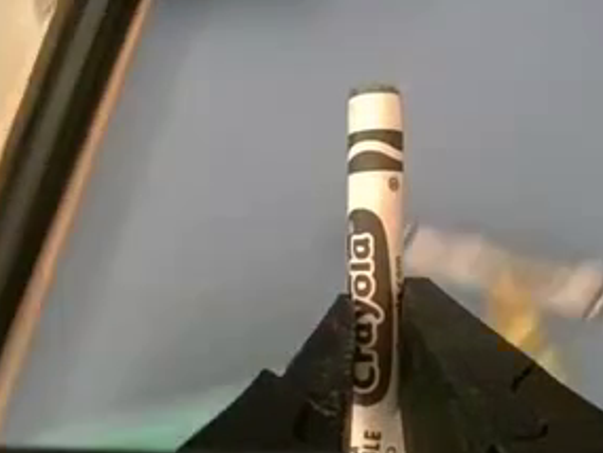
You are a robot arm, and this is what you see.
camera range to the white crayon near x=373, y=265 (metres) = 0.106
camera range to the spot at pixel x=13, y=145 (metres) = 0.233
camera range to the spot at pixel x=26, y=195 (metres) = 0.231
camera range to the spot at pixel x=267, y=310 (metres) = 0.225
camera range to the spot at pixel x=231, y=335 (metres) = 0.227
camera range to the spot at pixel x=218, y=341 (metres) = 0.228
